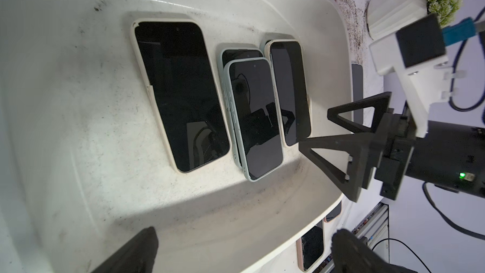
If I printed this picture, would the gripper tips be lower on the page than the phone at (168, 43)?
Yes.
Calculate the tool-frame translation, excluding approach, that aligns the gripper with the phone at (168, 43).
Move 8.1 centimetres to the left and 8.2 centimetres up.
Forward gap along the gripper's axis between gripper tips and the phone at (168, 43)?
Roughly 14.6 centimetres.
